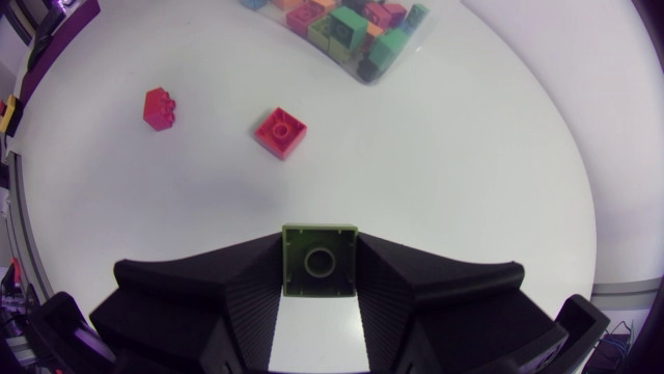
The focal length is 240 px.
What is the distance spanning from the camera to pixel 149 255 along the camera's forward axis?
0.17m

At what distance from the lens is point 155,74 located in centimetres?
21.3

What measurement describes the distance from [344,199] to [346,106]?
93 millimetres

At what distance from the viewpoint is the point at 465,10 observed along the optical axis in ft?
1.07

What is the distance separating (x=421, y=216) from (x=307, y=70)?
188 mm

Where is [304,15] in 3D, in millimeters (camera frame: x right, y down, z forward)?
(-19, -167, 205)

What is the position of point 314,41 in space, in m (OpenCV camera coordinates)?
(-0.009, -0.148, 0.231)

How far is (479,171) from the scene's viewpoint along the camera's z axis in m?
0.23

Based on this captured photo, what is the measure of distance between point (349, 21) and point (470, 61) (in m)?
0.23

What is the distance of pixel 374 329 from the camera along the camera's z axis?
0.07 meters

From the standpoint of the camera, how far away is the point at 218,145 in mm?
202

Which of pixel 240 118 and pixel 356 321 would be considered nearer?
pixel 356 321

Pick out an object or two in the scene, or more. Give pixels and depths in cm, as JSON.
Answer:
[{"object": "light green brick", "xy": [320, 261], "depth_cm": 9.2}]

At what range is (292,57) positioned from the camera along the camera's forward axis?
0.23m

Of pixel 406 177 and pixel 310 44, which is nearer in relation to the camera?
pixel 406 177

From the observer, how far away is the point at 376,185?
211 mm

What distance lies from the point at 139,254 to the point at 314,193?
0.598 feet

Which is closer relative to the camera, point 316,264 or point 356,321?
point 316,264
